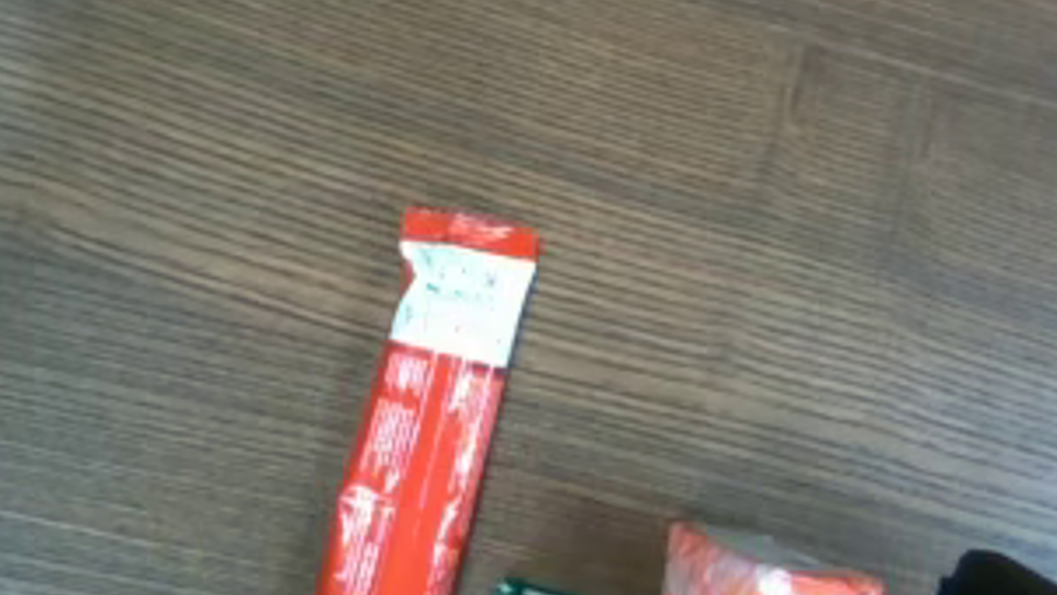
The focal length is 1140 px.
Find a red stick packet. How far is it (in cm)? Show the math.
Pixel: (467, 253)
Endpoints: (334, 522), (460, 554)
Apparent span = √((460 - 334)² + (554 - 522)²) = 130 px
Actual span ≈ 2.8 cm
Distance from the camera = focal length · actual span / apparent span = 1140 · 2.8 / 130 = 24.6 cm
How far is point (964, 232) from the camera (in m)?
0.281
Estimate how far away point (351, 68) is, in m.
0.263
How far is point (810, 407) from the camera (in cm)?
27.1
